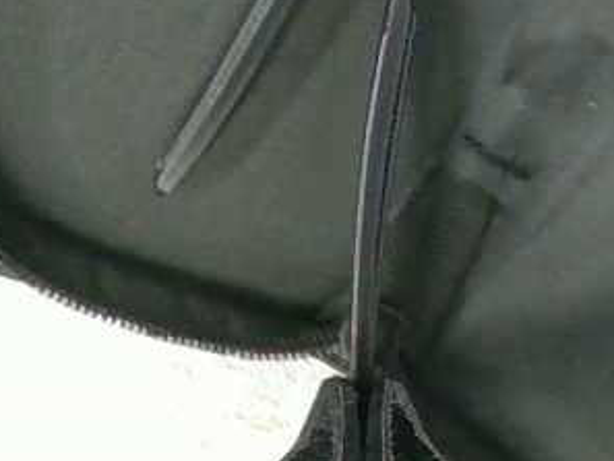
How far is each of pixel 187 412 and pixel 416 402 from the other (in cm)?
6.4

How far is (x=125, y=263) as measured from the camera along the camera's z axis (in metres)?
0.149

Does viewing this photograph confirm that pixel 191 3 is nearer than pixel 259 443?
Yes

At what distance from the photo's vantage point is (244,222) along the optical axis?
14.4 centimetres

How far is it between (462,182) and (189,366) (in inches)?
3.23

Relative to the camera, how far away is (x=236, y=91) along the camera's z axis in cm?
13.5

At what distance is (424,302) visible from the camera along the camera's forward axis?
14.7 cm

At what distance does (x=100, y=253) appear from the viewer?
148mm

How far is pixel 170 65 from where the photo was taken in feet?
0.450

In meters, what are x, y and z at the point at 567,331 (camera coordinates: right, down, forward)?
(0.046, 0.018, 0.140)

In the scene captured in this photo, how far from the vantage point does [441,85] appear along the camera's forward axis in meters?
0.134

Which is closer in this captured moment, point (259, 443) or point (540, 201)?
point (540, 201)

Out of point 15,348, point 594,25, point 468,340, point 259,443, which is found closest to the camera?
point 594,25

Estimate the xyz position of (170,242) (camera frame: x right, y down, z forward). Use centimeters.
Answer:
(-2.4, 0.2, 14.6)

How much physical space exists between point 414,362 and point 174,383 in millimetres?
65

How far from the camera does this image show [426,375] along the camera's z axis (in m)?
0.150

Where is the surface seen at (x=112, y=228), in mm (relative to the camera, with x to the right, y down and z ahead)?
(-34, 0, 148)

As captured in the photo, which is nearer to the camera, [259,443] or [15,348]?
[259,443]

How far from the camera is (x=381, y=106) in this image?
0.432 ft

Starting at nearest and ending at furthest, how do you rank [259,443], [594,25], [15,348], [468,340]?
[594,25]
[468,340]
[259,443]
[15,348]

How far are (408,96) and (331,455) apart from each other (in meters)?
0.063

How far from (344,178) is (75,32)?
49 mm

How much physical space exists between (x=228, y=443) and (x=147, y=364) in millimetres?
26
